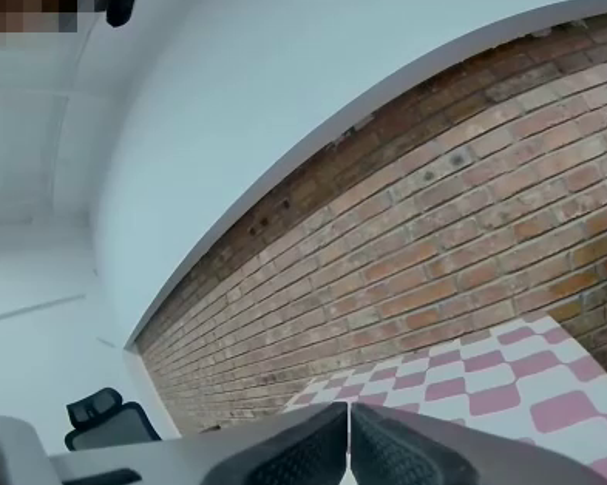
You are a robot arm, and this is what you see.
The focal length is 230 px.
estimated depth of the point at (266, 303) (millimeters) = 922
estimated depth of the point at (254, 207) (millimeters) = 938
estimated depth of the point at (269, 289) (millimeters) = 908
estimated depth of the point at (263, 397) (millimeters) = 987
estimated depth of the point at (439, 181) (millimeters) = 546
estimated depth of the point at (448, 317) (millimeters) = 527
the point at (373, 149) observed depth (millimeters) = 652
